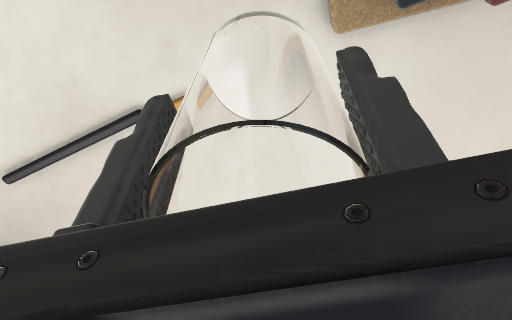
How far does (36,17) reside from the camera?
0.283m

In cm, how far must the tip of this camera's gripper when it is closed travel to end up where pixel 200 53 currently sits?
16.3

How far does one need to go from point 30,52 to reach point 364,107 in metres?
0.297

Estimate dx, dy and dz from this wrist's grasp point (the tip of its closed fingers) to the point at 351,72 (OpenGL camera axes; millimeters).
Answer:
(33, 2, 29)

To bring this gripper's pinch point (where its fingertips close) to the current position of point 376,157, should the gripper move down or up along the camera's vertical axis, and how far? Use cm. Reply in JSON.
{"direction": "down", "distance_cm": 2.7}

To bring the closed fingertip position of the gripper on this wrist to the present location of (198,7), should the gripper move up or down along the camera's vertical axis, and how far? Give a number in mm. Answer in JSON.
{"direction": "up", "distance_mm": 86}

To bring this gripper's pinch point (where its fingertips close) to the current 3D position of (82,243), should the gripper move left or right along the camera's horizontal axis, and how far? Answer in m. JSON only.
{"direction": "left", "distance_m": 0.035}

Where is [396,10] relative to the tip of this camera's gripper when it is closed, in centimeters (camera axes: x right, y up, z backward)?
(9.7, 7.5, -10.1)

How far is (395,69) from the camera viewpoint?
305 millimetres

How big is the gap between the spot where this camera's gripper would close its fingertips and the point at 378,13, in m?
0.152

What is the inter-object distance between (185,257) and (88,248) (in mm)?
22

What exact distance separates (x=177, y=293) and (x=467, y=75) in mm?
325

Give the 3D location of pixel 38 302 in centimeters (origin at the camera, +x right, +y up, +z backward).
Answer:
(-3.8, -2.5, -6.5)

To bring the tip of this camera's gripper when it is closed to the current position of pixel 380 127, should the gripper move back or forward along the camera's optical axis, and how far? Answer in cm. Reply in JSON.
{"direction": "back", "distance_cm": 5.6}

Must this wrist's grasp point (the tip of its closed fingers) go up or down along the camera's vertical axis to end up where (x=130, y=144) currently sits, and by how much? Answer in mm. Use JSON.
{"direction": "down", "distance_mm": 22}

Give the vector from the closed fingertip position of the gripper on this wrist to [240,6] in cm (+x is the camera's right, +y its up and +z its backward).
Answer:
(-1.1, 8.7, -12.2)

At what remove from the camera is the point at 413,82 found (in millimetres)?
312

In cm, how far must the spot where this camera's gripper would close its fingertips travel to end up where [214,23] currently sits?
15.5

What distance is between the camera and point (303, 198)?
0.221 feet

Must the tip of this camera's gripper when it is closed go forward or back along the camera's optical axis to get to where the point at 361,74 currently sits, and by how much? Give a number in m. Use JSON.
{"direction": "back", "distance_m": 0.032}
